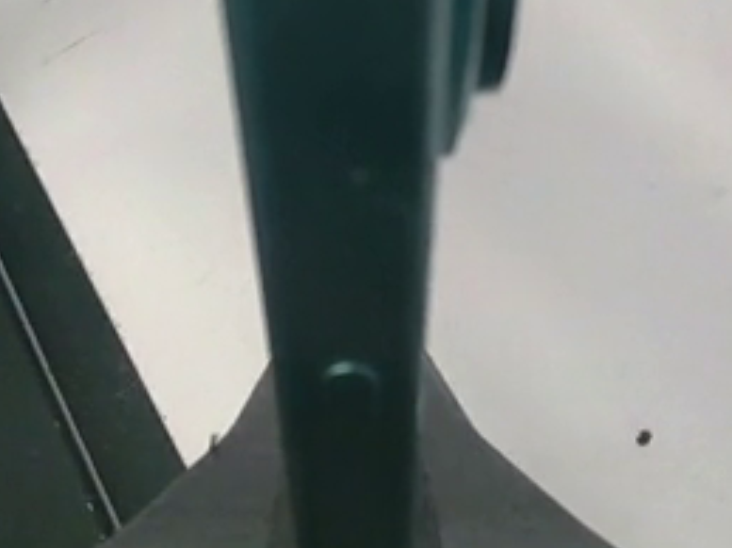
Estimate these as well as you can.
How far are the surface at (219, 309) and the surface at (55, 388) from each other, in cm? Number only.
7.6
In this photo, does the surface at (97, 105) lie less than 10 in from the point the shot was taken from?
no
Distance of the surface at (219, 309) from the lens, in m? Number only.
0.456
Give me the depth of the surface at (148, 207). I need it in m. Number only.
0.491
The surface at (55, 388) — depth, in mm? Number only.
459
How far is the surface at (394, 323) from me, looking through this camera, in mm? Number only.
65
